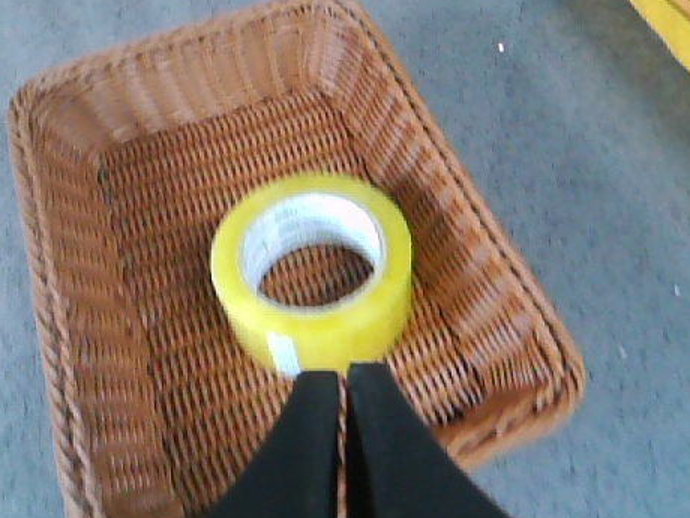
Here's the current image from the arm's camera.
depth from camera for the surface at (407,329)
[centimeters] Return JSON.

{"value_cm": 41.4}

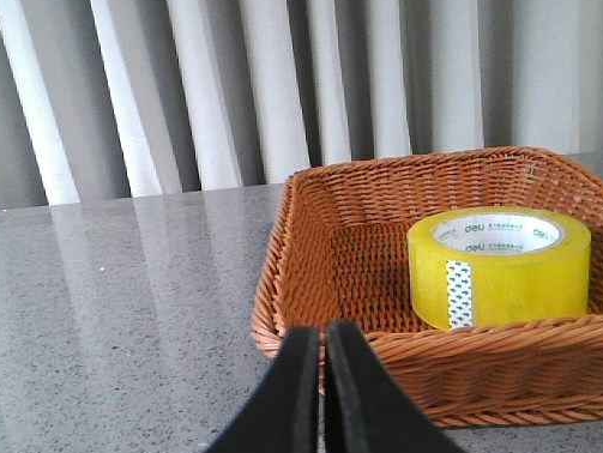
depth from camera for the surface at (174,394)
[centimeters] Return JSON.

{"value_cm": 34.5}

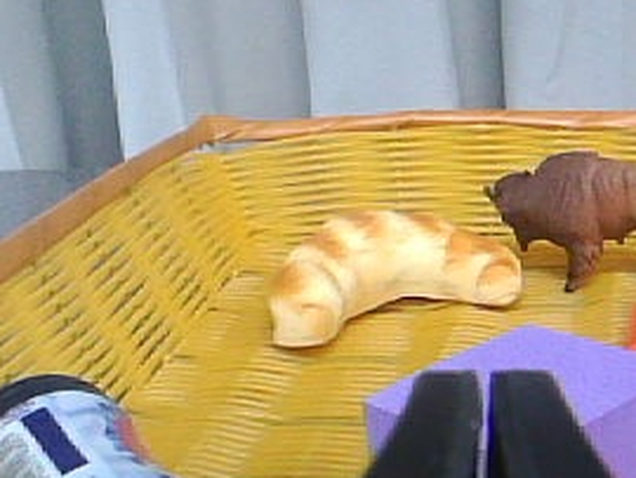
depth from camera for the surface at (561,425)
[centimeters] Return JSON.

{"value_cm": 9.9}

